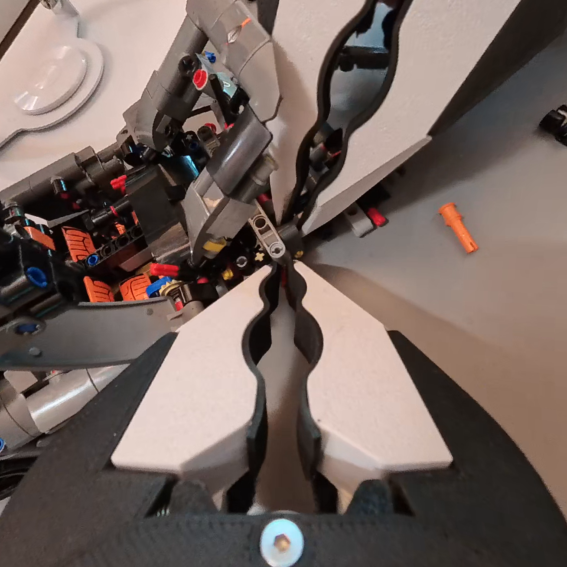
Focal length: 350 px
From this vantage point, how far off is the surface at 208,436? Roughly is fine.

7 centimeters

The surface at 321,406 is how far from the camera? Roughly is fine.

7 centimeters

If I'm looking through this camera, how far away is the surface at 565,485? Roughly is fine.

12 centimeters

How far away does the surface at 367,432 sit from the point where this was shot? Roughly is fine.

7 centimeters

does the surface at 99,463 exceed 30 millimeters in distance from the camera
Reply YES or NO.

YES

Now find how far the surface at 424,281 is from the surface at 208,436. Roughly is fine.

12 centimeters

